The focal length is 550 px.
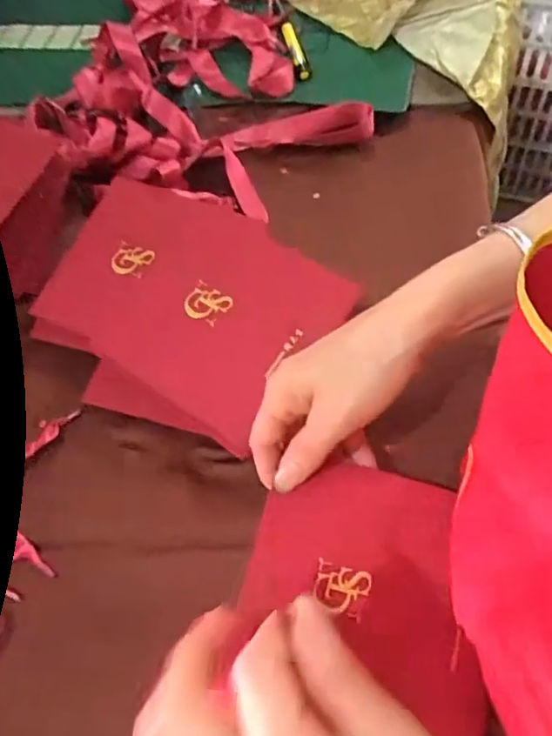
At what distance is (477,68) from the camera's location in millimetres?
480

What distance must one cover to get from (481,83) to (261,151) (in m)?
0.200

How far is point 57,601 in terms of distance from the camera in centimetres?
34.7

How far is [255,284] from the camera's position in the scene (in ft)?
1.287

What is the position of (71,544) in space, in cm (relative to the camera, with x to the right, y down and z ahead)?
(-13.4, 11.5, 36.0)

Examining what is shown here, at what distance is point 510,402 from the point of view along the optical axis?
0.246 m

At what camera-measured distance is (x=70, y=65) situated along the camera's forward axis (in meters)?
0.610

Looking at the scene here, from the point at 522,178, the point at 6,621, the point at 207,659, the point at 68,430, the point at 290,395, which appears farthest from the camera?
the point at 522,178

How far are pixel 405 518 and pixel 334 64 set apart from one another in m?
0.420

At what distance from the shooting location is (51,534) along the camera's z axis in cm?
36.3

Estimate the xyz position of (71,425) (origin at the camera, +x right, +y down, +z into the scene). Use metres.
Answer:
(-0.147, 0.042, 0.396)

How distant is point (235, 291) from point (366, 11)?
337mm

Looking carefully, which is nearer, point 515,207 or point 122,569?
point 122,569

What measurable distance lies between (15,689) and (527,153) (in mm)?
1050

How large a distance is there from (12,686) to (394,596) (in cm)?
23.4

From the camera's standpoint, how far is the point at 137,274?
421mm

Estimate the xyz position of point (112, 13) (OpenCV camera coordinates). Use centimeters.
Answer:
(-23.7, -51.5, 80.0)

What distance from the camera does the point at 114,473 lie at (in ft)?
1.238

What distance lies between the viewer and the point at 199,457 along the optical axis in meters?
0.373

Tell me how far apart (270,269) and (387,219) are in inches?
7.16

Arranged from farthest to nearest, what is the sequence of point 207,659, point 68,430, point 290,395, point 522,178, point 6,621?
point 522,178 → point 68,430 → point 6,621 → point 290,395 → point 207,659

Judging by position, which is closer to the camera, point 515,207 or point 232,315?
point 232,315

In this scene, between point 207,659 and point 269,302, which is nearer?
point 207,659
